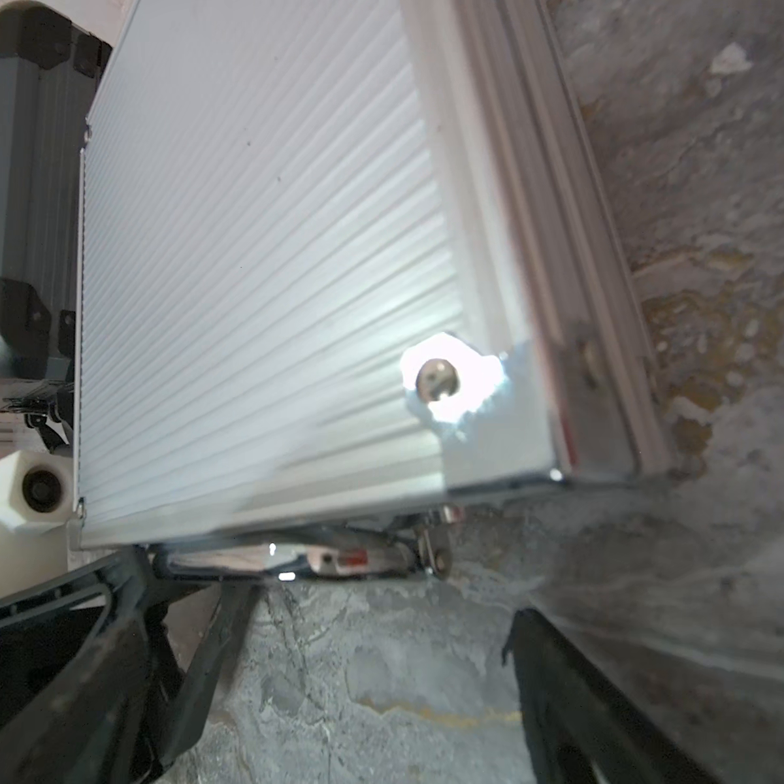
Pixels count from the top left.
Input: Compute the x-y correction (end-effector frame, no approach) needed to point the gripper at the ribbed silver case at pixel 342,216. In mm, please. No need to be exact.
Output: Translate 1 millimeter right and 78 millimeters up.
Input: What side-to-side motion aligns the claw with the dark case at pixel 12,368 (mm)? No need to be exact.
Output: About 180 millimeters left, I think.
Input: From the fingertips, how far forward (along the gripper axis) is the dark case at pixel 12,368 (mm)? No need to be exact.
Output: About 158 millimeters.
